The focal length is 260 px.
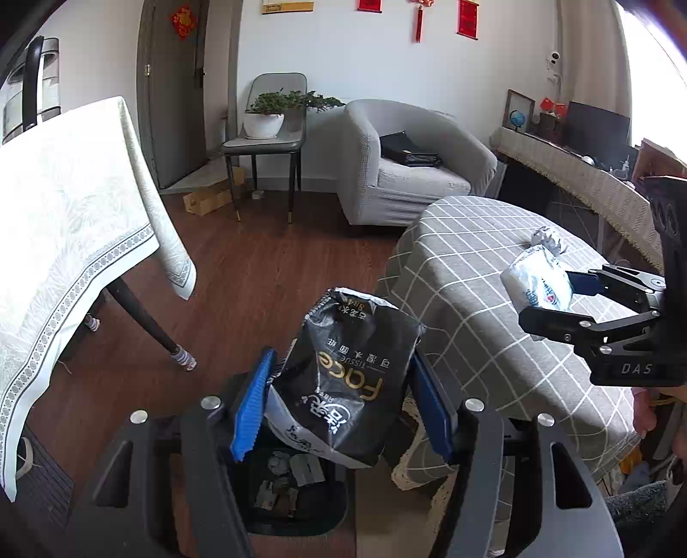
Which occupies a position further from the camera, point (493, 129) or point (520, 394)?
point (493, 129)

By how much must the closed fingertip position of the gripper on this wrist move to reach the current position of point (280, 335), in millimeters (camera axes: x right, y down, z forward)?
(-190, 127, 675)

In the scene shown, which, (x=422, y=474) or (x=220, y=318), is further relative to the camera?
(x=220, y=318)

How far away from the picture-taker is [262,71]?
1.17 meters

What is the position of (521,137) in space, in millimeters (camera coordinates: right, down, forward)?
(1072, -872, 1114)

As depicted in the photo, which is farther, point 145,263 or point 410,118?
point 410,118

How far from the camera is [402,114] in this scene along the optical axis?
128.4 centimetres

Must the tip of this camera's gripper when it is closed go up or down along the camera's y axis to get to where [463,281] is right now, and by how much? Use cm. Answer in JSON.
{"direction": "up", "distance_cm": 3.8}

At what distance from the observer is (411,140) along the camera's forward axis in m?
1.34

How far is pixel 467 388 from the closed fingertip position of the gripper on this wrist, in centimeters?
15.1

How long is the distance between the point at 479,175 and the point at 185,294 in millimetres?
1257

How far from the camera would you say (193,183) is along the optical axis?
1.87 m

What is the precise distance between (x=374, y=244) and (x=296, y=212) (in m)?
0.52

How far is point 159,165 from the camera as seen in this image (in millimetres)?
1663

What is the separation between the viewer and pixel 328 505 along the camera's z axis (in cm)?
43.1

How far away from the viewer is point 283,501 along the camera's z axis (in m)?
0.42

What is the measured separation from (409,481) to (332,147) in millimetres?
1663

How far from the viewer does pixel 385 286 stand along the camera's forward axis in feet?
1.47

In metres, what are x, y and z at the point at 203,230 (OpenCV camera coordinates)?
(-0.747, -0.295, 1.276)

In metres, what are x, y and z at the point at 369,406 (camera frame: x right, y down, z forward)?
(0.011, 0.047, 0.094)

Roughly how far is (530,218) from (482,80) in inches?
58.23

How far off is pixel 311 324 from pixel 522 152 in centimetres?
168.2

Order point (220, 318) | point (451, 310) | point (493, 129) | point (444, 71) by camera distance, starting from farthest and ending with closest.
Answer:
point (493, 129) → point (444, 71) → point (220, 318) → point (451, 310)

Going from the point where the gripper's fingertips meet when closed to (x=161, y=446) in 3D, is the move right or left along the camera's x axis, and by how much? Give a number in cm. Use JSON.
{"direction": "left", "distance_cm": 5.3}

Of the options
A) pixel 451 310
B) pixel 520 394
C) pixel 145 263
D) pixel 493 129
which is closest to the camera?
pixel 520 394

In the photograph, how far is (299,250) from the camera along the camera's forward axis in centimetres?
117.0

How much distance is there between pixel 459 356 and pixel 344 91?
1.62 meters
